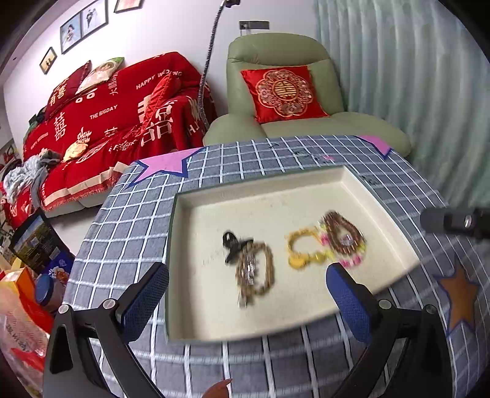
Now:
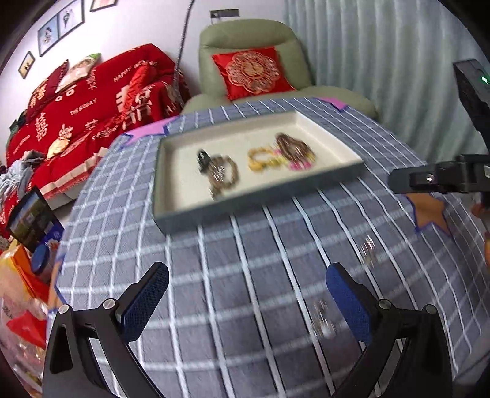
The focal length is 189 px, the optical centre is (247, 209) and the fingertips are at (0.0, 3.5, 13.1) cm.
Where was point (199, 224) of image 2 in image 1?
[224, 342]
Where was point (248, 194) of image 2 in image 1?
[289, 325]
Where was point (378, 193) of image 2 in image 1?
[423, 294]
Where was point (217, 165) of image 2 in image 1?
[248, 256]
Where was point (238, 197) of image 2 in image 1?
[276, 329]
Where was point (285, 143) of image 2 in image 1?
[334, 226]
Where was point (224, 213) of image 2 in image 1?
[255, 337]
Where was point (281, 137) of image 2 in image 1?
[330, 216]
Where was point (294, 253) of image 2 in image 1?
[325, 382]
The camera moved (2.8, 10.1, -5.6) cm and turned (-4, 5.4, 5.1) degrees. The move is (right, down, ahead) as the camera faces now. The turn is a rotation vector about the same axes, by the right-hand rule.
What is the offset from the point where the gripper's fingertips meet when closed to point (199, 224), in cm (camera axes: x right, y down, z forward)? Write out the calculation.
In image 1: (224, 342)
Lens distortion: too large to triangulate
Depth by eye ≈ 20.6 cm
Right of the camera ≈ -5.4 cm
Down from the camera ≈ 1.6 cm
Offset = (right, down, depth) - fingertips = (-5.4, 1.6, 20.6) - (0.0, 3.5, 13.1) = (-5.4, -1.9, 7.5) cm
Would closing now pinch that exact spot? no
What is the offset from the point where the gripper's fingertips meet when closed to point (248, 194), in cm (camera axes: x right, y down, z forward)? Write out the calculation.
In image 1: (289, 325)
Lens distortion: too large to triangulate
Depth by eye ≈ 19.8 cm
Right of the camera = (x - centre x) * depth / focal length = (248 - 247) * 19.8 / 189 = 0.1 cm
Down from the camera = (y - centre y) * depth / focal length = (194 - 209) * 19.8 / 189 = -1.6 cm
Offset = (right, down, depth) - fingertips = (0.1, -1.6, 19.8) - (0.0, 3.5, 13.1) = (0.1, -5.1, 6.7) cm
Would closing now pinch that exact spot? no
